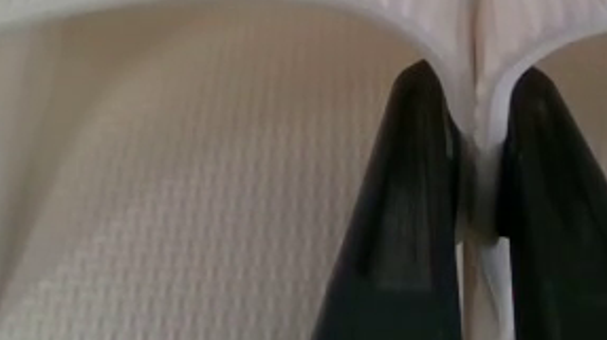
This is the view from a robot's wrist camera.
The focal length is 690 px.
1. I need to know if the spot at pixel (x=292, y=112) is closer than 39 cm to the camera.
yes
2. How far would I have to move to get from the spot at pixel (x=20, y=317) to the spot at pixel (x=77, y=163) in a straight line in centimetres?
Roughly 3.6 cm in a straight line.
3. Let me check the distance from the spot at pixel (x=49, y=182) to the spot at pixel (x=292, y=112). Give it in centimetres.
I get 5.9 cm.
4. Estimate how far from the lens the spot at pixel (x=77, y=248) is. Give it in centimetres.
I'd say 17.2 cm.
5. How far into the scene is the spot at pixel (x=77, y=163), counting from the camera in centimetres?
It's about 17.7 cm away.
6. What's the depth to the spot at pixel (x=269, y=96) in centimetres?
It's roughly 17.7 cm from the lens.
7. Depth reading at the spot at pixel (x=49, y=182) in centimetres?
It's 17.5 cm away.
